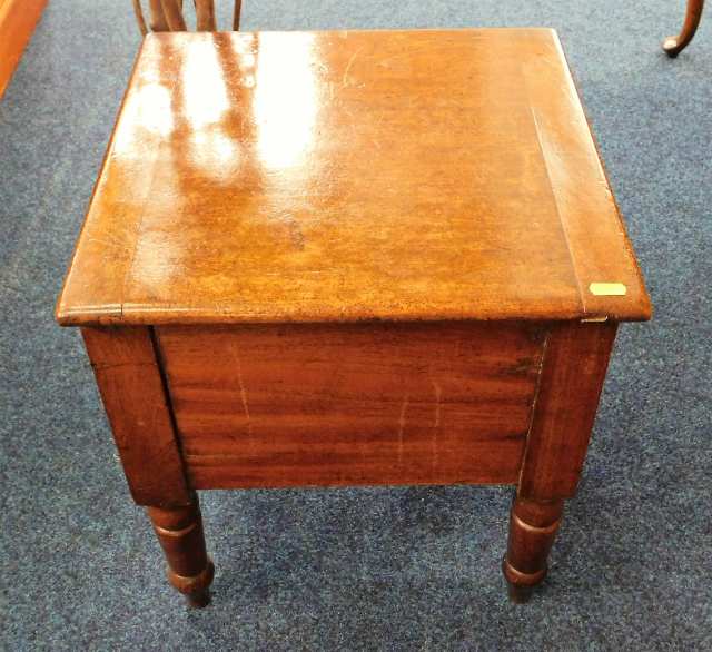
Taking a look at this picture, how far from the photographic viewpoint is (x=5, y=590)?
1.20 meters

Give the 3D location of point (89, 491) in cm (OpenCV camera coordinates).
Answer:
(-40, 25, 132)

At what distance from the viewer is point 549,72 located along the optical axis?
1.12m

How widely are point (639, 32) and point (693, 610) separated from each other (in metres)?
1.66

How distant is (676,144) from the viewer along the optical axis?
1.96 meters

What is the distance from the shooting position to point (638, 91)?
2.12 m

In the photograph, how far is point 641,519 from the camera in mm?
1282

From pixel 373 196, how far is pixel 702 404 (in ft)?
2.56

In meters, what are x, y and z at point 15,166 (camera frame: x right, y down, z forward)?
(-0.75, -0.35, 1.93)

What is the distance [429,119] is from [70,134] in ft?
4.05

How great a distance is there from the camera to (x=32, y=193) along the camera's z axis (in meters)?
1.86

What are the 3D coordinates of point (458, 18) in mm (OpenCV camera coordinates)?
(276, -824, 2357)

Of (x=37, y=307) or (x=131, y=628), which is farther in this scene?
(x=37, y=307)

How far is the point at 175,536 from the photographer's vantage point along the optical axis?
105 centimetres

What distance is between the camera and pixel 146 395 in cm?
88

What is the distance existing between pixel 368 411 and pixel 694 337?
2.79 feet

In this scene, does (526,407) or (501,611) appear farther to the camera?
(501,611)

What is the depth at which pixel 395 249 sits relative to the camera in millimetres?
867

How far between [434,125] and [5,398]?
2.83 ft

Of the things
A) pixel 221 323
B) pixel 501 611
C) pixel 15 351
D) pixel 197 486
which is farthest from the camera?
pixel 15 351

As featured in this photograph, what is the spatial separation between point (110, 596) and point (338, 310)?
63 centimetres

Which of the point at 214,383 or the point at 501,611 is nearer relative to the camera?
the point at 214,383

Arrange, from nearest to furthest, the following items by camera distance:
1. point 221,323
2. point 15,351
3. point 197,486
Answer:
point 221,323, point 197,486, point 15,351
